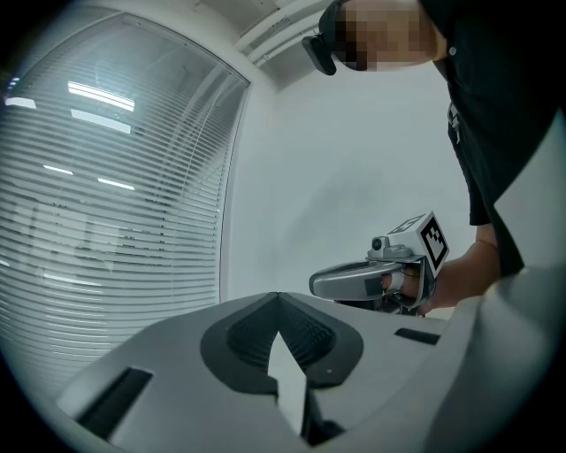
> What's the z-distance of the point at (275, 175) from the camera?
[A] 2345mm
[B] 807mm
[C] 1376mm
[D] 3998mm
[B]
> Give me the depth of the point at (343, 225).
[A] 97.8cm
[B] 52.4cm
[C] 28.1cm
[B]
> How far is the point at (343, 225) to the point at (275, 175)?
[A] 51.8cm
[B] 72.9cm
[A]
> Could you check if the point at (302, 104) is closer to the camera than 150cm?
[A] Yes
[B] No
[A]
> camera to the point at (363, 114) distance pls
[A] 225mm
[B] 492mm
[B]
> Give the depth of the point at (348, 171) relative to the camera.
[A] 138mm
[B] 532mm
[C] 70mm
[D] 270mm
[B]
